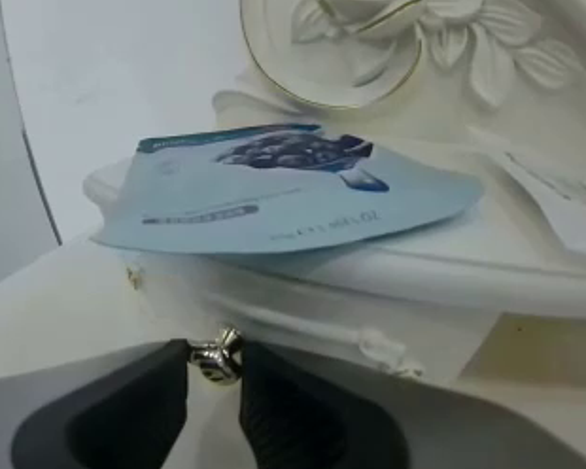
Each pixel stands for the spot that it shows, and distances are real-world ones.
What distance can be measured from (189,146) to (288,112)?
77 millimetres

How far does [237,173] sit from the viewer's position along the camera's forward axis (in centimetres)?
10.3

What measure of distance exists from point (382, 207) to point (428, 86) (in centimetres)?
11.7

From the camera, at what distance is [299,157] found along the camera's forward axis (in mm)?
115

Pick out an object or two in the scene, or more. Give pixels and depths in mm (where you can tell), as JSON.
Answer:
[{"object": "drawer", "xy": [414, 322]}, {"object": "blue packet", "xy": [282, 191], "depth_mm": 91}]

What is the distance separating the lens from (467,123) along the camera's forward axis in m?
0.159

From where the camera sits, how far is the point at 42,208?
0.607 metres

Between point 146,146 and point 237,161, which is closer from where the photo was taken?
point 237,161

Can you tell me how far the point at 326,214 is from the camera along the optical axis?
79 mm

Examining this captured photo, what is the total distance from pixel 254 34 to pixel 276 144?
0.093 m

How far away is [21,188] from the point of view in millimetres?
531

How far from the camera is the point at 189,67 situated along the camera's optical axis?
0.876ft

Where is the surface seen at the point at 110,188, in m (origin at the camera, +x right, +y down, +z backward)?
(-0.076, -0.019, -0.101)

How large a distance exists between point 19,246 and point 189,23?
2.573 ft

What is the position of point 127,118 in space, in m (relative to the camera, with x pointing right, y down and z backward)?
(-0.232, -0.168, -0.339)

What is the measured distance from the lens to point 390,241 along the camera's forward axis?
0.248 ft

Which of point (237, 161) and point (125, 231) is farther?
point (237, 161)

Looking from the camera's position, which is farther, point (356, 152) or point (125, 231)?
point (356, 152)
